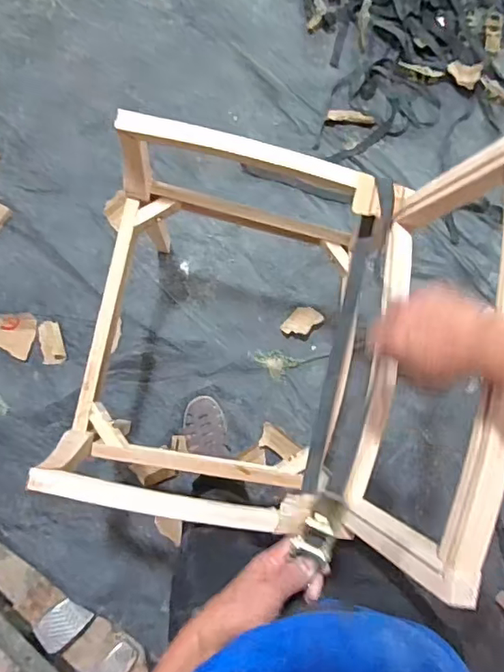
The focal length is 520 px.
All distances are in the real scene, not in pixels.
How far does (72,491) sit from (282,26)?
133.1cm

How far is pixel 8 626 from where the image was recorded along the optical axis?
1162mm

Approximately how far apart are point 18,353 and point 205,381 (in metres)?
0.48

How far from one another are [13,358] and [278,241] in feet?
2.46

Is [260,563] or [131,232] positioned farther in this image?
[131,232]

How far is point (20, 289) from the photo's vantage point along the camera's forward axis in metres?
1.36

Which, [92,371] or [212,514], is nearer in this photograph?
[212,514]

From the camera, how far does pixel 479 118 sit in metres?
1.44

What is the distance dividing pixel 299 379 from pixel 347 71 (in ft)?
2.81

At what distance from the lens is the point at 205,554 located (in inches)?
28.03

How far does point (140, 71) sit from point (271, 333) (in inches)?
31.14

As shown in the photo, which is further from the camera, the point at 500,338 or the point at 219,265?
the point at 219,265

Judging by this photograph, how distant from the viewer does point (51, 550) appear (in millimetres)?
1262

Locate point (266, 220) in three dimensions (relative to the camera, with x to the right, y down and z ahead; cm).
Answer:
(2.9, -22.9, 104.0)

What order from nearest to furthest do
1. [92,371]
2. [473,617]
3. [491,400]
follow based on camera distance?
[491,400] < [92,371] < [473,617]

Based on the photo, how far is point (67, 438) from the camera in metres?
0.90

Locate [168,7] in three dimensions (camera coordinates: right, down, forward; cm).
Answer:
(-22.7, -89.2, 145.3)

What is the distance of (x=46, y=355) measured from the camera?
1359 millimetres

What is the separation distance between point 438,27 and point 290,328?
922mm

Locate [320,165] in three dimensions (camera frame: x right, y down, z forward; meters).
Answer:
(0.110, -0.271, 0.835)

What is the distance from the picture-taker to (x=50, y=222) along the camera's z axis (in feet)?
4.61

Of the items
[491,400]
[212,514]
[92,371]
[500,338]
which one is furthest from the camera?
[92,371]

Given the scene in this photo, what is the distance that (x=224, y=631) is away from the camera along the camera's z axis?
1.669ft
